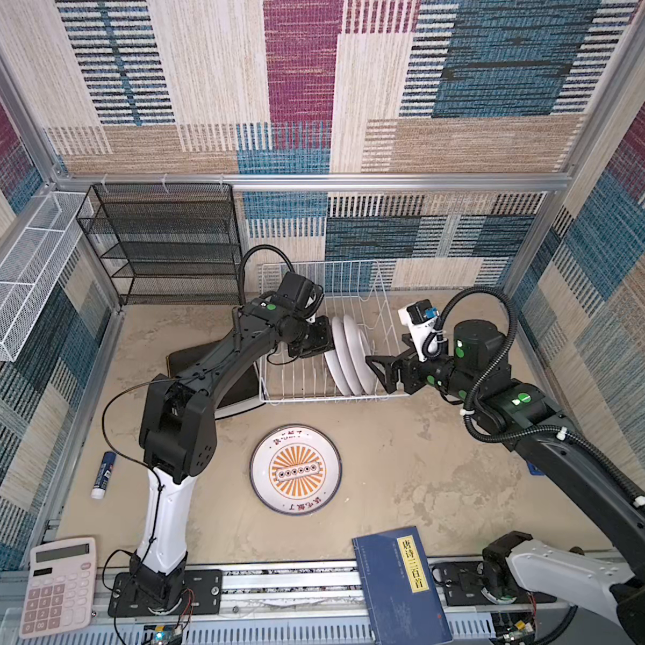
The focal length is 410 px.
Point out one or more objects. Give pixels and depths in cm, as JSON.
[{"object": "aluminium front rail", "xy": [315, 603], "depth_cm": 74.0}, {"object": "pink calculator", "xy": [59, 588], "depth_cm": 73.9}, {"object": "black mesh shelf rack", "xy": [145, 236], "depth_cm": 109.7}]
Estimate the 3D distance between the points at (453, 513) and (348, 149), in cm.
81.7
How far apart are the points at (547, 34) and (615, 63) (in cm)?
16.5
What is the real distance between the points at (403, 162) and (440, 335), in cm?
51.6
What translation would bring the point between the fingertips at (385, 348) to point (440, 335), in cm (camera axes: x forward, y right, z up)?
-12.1, 6.0, 2.4
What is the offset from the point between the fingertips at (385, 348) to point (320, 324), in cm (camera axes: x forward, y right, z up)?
7.5, -11.6, 4.6
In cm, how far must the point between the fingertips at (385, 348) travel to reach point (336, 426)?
28.5
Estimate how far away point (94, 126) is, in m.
0.865
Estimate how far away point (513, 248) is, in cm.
115.7
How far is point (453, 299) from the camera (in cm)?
60.8
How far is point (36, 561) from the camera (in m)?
0.760
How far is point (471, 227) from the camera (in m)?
1.104
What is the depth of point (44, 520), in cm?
88.5
